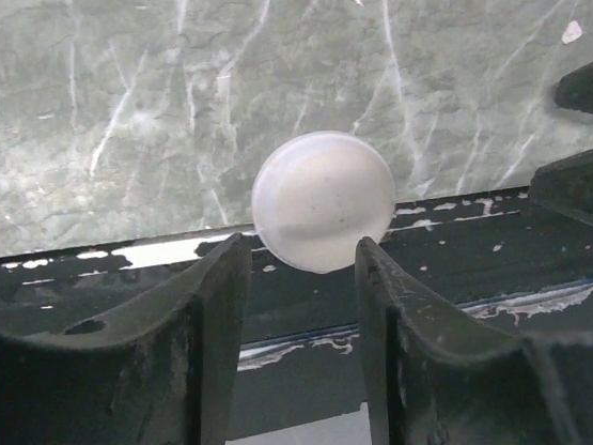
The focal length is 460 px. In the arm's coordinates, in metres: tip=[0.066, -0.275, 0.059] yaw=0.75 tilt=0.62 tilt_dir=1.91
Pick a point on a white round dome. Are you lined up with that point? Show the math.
White round dome: pixel (323, 187)
Spot straight below the gripper: (277, 201)
Error right in the picture ~ 0.019 m
Error up in the picture ~ 0.006 m
Picture right, in the arm's axes = (cos(yaw), sin(yaw)) = (cos(0.75), sin(0.75)) = (0.732, 0.682)
Picture up, in the arm's axes = (-sin(yaw), cos(yaw)) = (-0.682, 0.732)
Move = error right * picture right + error up * picture up = 0.019 * (0.732, 0.682) + 0.006 * (-0.682, 0.732) = (0.010, 0.017) m
Goal = tip + move = (0.066, -0.275) + (0.010, 0.017) = (0.076, -0.258) m
Distance to move = sqrt(0.010**2 + 0.017**2) = 0.01972 m
Lined up (within 0.02 m)? 0.01972 < 0.02, so yes
